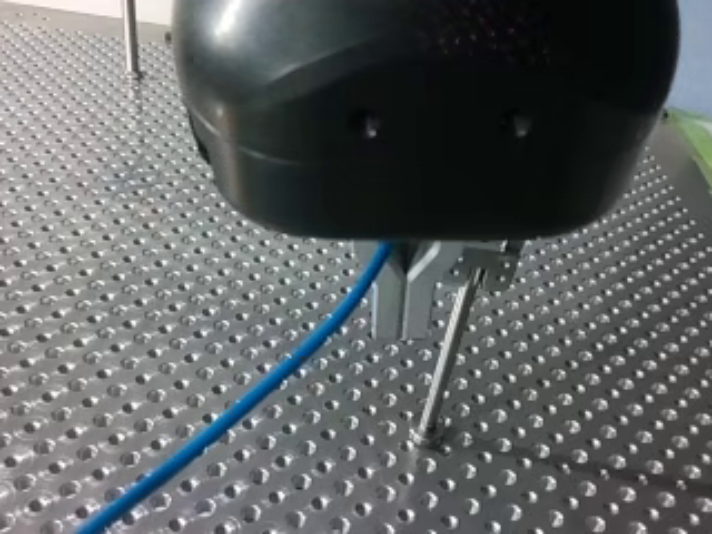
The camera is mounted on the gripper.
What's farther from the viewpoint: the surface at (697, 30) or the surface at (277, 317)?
surface at (697, 30)

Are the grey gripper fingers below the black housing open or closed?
Closed or nearly closed

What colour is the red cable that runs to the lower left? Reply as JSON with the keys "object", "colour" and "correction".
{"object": "cable", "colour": "blue", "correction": "The cable is blue, not red."}

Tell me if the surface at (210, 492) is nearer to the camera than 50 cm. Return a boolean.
True

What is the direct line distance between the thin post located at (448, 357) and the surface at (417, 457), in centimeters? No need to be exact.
6

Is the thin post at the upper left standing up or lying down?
The post at the upper left is standing upright.

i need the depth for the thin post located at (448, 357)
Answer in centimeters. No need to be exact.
31

